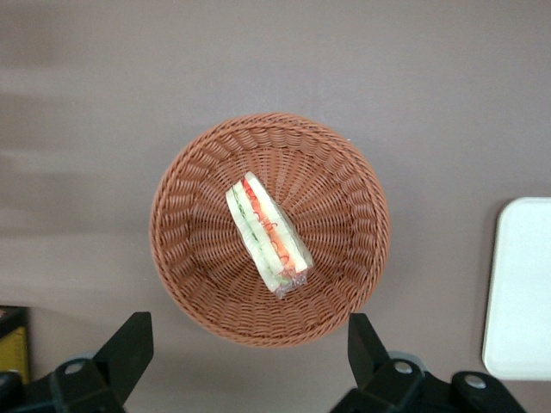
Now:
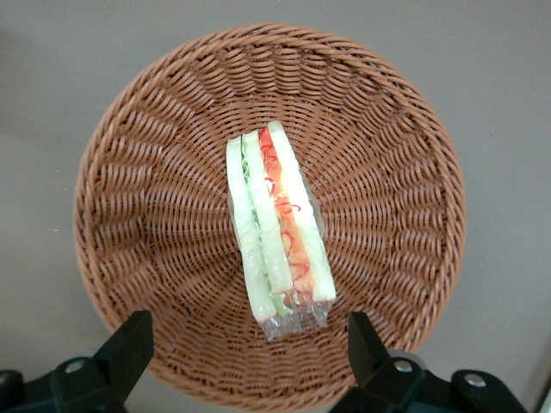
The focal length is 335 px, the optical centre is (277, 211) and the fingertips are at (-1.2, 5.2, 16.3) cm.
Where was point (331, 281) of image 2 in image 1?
[303, 259]
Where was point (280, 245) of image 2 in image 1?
[272, 249]
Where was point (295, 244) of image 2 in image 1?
[279, 246]
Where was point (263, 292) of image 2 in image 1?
[269, 276]
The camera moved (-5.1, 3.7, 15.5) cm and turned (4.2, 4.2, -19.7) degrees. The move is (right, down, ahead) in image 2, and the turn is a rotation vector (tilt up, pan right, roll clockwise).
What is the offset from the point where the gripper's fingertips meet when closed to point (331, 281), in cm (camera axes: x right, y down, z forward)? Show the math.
Match in image 1: (303, 259)
Lens distortion: small
With the camera's turn undone = (303, 259) rotated by (-4.2, -4.2, 19.7) degrees = (257, 286)
Parallax in x = 257 - 331 = -74 px
Pixels from centre = 257 - 277 = -20 px
Depth = (focal length * move right - pixels from centre * move ahead) / parallax = (335 * (-5.1) - (-20) * 15.5) / (-74) = (-1708.5 - (-310)) / (-74) = -1398.5 / (-74) = 18.9 cm
Right of the camera = (x - centre x) * depth / focal length = (331 - 277) * 18.9 / 335 = 3.0 cm
Down from the camera = (y - centre y) * depth / focal length = (281 - 211) * 18.9 / 335 = 3.9 cm
From the fingertips = (right, down, depth) - fingertips = (3.0, 3.9, 18.9) - (-1.2, 5.2, 16.3) = (4.2, -1.3, 2.6) cm
Between the fingers? no
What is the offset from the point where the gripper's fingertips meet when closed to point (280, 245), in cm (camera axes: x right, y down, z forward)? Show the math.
Match in image 1: (272, 249)
Lens distortion: small
With the camera's turn undone = (272, 249) rotated by (-4.2, -4.2, 19.7) degrees = (231, 266)
Parallax in x = 231 - 280 = -49 px
Pixels from centre = 231 - 277 = -46 px
Depth = (focal length * move right - pixels from centre * move ahead) / parallax = (335 * (-5.1) - (-46) * 15.5) / (-49) = (-1708.5 - (-713)) / (-49) = -995.5 / (-49) = 20.3 cm
Right of the camera = (x - centre x) * depth / focal length = (280 - 277) * 20.3 / 335 = 0.2 cm
Down from the camera = (y - centre y) * depth / focal length = (245 - 211) * 20.3 / 335 = 2.1 cm
From the fingertips = (right, down, depth) - fingertips = (0.2, 2.1, 20.3) - (-1.2, 5.2, 16.3) = (1.4, -3.1, 4.0) cm
Between the fingers? no
